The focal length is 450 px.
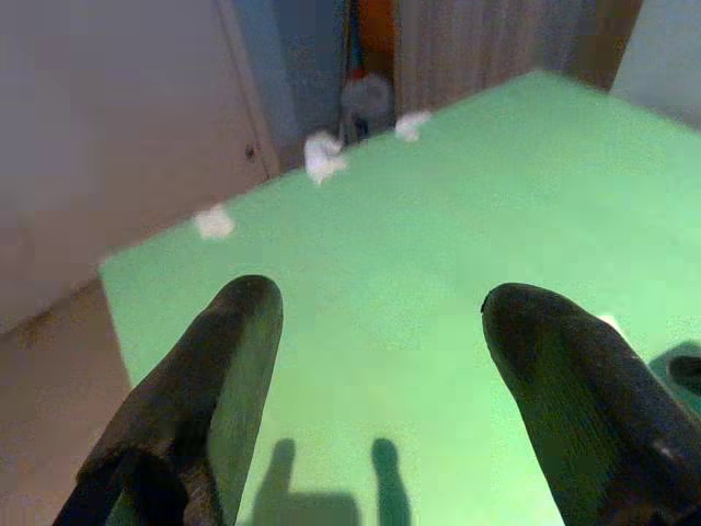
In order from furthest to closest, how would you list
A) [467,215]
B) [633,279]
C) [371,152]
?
[371,152] → [467,215] → [633,279]

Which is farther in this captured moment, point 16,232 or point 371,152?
point 16,232

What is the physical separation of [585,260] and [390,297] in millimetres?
173

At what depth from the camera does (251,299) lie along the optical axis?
0.286 ft

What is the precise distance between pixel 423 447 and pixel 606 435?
253mm

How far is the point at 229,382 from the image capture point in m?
0.07

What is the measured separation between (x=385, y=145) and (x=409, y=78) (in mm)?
484

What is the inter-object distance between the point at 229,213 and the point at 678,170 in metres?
0.46

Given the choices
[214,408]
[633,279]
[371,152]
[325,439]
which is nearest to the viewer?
[214,408]

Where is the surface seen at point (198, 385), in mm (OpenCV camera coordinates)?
(-23, 17, 63)

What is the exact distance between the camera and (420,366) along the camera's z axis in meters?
0.33

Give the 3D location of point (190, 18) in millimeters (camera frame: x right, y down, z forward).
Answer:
(-332, -500, 876)

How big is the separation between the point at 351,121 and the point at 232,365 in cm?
113.6

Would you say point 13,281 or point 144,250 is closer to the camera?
point 144,250

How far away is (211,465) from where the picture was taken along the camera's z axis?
6.0 cm

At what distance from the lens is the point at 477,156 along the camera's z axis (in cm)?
48.5

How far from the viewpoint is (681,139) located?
1.560 feet

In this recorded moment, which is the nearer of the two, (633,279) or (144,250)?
(633,279)

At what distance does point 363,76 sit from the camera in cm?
112.3

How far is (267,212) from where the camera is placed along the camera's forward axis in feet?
1.51

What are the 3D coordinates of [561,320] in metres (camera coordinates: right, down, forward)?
(0.035, 0.009, 0.076)

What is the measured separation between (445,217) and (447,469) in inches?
9.09

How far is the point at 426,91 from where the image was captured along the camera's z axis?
0.91 meters
